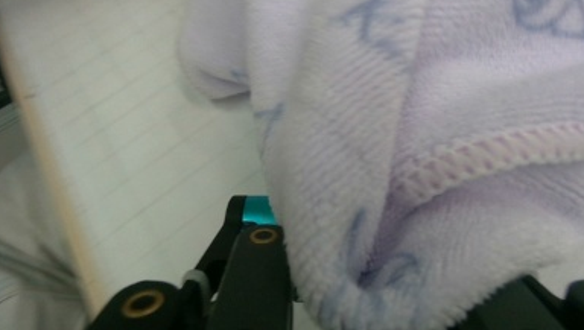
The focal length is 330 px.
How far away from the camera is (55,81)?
203 mm

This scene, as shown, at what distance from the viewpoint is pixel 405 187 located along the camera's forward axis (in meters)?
0.070

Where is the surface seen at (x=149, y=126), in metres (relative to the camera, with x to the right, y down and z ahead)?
(-0.071, -0.019, 0.168)

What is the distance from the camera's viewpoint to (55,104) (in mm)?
193

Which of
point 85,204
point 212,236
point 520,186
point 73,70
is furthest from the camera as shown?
point 73,70

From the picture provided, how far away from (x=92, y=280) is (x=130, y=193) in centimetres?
3.8

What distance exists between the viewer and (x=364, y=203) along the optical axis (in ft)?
0.224

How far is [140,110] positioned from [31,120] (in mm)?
69

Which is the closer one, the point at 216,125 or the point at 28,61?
the point at 216,125

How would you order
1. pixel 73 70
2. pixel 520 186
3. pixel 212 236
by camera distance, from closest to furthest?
pixel 520 186, pixel 212 236, pixel 73 70

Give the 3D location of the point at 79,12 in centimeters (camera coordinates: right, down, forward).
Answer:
(-14.8, -10.6, 23.7)

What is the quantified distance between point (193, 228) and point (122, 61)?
0.407 ft

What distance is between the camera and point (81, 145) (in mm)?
172

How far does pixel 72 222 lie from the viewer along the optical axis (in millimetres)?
149

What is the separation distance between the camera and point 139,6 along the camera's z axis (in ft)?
0.739

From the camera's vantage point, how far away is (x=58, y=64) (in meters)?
0.211

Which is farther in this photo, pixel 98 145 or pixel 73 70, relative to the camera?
pixel 73 70

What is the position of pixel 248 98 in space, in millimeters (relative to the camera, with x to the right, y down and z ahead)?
(-21, -33, 164)

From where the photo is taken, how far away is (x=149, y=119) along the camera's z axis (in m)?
0.171

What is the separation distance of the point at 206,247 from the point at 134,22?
0.548ft

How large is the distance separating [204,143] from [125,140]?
4.4cm

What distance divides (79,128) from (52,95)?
0.130 feet
